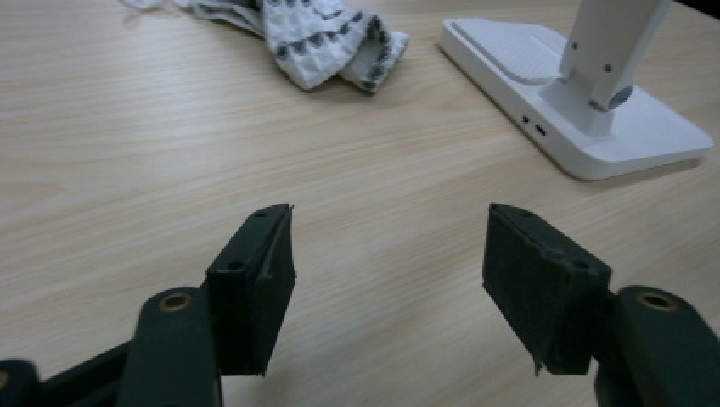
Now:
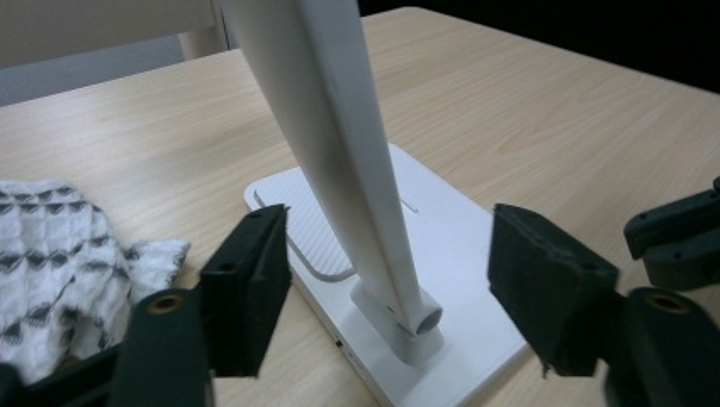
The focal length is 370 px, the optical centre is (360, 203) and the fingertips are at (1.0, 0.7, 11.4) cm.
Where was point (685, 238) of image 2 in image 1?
out of view
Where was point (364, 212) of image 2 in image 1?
out of view
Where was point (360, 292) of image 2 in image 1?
[553, 87]
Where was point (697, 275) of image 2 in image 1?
out of view
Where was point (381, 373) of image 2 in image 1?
[567, 133]
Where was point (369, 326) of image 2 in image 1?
[553, 110]
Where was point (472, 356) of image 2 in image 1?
[631, 145]
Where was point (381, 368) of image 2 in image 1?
[566, 131]
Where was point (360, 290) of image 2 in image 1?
[554, 85]
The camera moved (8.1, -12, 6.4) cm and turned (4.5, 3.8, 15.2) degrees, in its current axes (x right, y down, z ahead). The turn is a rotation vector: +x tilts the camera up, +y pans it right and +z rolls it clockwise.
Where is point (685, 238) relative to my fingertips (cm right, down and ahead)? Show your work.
Same point in image 1: out of view, so can't triangulate
Depth ≈ 17.6 cm
Right of the camera = (x - centre x) * depth / focal length = (685 - 360) * 17.6 / 370 = 15.5 cm
Down from the camera = (y - centre y) * depth / focal length = (238 - 203) * 17.6 / 370 = 1.7 cm
From the fingertips = (right, down, depth) - fingertips = (15.5, 1.7, 17.6) - (1.0, 0.7, 11.4) = (14.5, 1.0, 6.2) cm
Would closing now pinch that exact spot? no
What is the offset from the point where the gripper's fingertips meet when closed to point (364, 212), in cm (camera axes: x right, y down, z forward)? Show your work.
Same point in image 1: out of view, so can't triangulate
Depth ≈ 10.0 cm
Right of the camera = (x - centre x) * depth / focal length = (364 - 360) * 10.0 / 370 = 0.1 cm
Down from the camera = (y - centre y) * depth / focal length = (212 - 203) * 10.0 / 370 = 0.2 cm
From the fingertips = (right, down, depth) - fingertips = (0.1, 0.2, 10.0) - (1.0, 0.7, 11.4) = (-0.9, -0.5, -1.4) cm
Would closing now pinch that exact spot? yes
